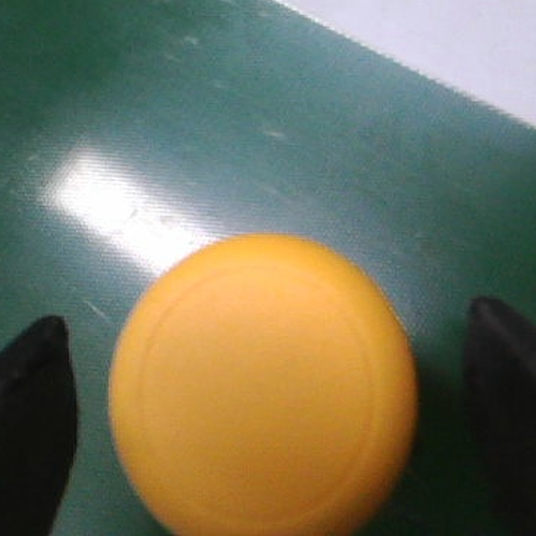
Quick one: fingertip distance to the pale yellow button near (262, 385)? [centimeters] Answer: Around 1.7 centimeters.
